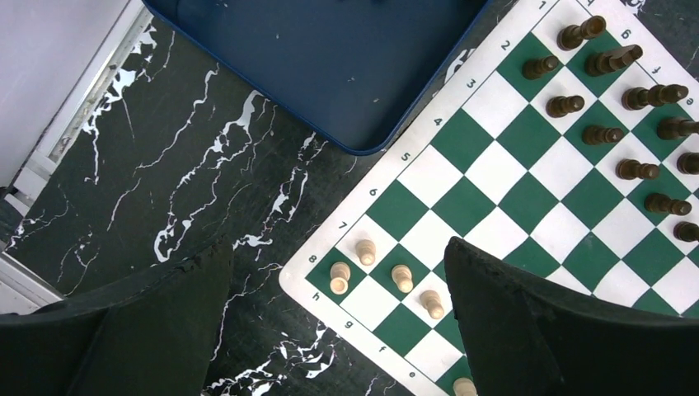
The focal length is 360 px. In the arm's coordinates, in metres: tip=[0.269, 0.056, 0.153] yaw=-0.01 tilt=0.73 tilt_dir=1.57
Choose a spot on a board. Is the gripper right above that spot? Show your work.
Board: at (491, 176)
Where the gripper would land: (339, 198)
Gap right in the picture ≈ 0.120 m
Gap up in the picture ≈ 0.018 m
Picture right, in the arm's axes = (cos(yaw), sin(yaw)) = (cos(-0.01), sin(-0.01)) = (1.000, -0.010)
Picture up, in the arm's axes = (-sin(yaw), cos(yaw)) = (0.010, 1.000)
Move = gap right × picture right + gap up × picture up = 0.120 × (1.000, -0.010) + 0.018 × (0.010, 1.000) = (0.120, 0.017) m
Target = tip + move = (0.269, 0.056) + (0.120, 0.017) = (0.389, 0.073) m
Distance to move = √(0.120² + 0.017²) = 0.121 m
Lined up (within 0.02 m)? 0.121 ≥ 0.02, so no
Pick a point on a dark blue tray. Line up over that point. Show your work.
Dark blue tray: at (343, 58)
Where the gripper would land: (339, 198)
Gap right in the picture ≈ 0.002 m
Gap up in the picture ≈ 0.107 m
Picture right, in the arm's axes = (cos(yaw), sin(yaw)) = (cos(-0.01), sin(-0.01)) = (1.000, -0.010)
Picture up, in the arm's axes = (-sin(yaw), cos(yaw)) = (0.010, 1.000)
Move = gap right × picture right + gap up × picture up = 0.002 × (1.000, -0.010) + 0.107 × (0.010, 1.000) = (0.003, 0.107) m
Target = tip + move = (0.269, 0.056) + (0.003, 0.107) = (0.272, 0.163) m
Distance to move = √(0.003² + 0.107²) = 0.107 m
Lined up before the move (within 0.02 m)? 0.107 ≥ 0.02, so no
